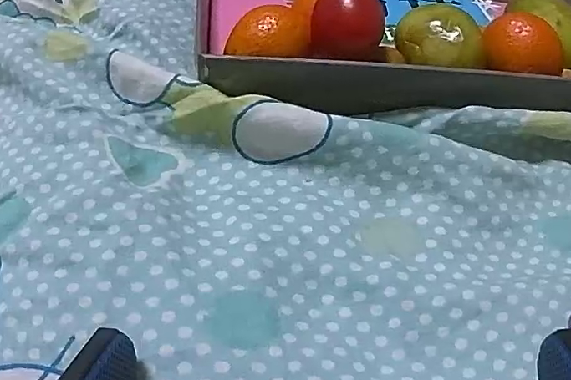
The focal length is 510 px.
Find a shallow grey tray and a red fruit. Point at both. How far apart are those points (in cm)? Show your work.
Shallow grey tray: pixel (430, 93), depth ≈ 19.2 cm
Red fruit: pixel (347, 18), depth ≈ 17.9 cm
Difference in the image plane ≈ 4.1 cm
Depth difference = 19.2 − 17.9 = 1.3 cm
Straight-line distance = √(difference in the image plane² + depth difference²) = √(4.1² + 1.3²) = 4.3 cm
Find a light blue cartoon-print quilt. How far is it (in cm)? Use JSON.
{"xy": [96, 190], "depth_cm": 14.6}
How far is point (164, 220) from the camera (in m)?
0.148
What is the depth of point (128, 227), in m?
0.140
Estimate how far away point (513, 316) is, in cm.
15.1
